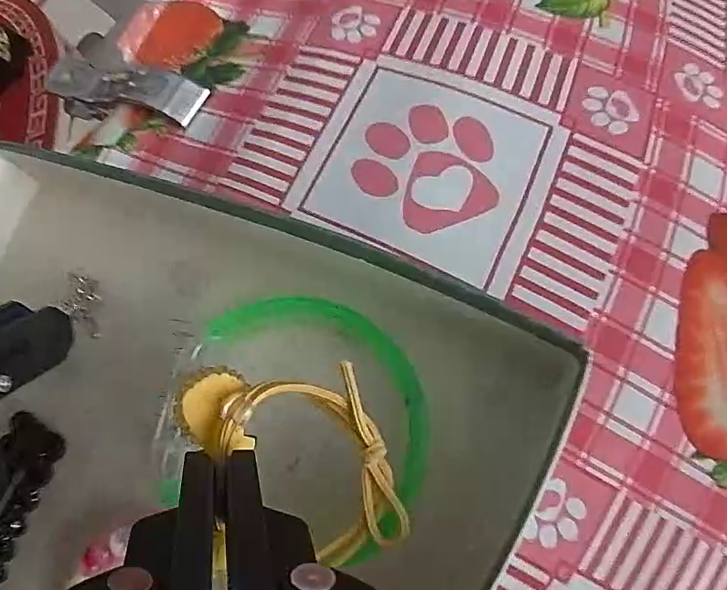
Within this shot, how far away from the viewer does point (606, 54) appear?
0.174 m

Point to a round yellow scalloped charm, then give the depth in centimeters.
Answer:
(210, 404), 12.4 centimeters

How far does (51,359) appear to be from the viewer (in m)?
0.152

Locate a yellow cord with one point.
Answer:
(331, 402)

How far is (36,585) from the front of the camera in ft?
0.480

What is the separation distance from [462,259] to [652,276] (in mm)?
60

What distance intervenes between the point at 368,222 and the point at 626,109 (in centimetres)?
9.8

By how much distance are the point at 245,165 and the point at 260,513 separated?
0.127m

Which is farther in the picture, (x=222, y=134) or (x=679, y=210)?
(x=222, y=134)

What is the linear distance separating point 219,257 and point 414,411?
0.073 m

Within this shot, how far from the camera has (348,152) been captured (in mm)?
181

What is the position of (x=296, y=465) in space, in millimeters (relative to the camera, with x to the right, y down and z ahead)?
(-17, 46, 147)

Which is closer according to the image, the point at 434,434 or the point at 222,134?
the point at 434,434

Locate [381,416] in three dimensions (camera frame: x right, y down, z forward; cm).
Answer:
(0.5, 3.2, 14.7)

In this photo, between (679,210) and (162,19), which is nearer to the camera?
(679,210)

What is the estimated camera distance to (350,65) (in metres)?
0.191

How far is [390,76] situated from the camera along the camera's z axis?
0.186 m

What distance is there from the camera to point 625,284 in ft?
0.504

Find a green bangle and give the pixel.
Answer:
(373, 344)

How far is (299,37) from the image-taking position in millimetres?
200
